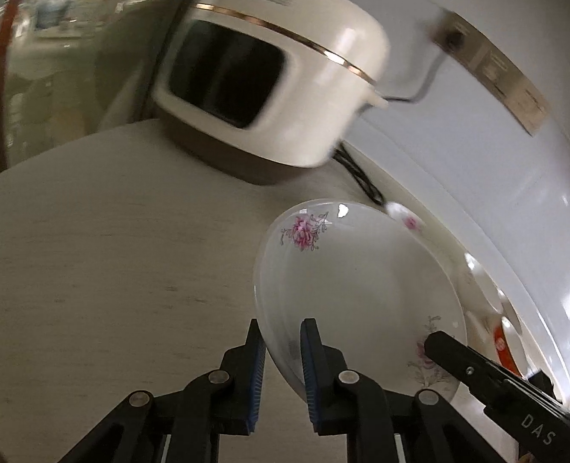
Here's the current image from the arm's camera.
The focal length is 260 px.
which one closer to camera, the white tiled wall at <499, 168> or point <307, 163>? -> point <307, 163>
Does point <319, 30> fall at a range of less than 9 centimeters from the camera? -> nope
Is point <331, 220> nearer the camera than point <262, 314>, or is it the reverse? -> point <262, 314>
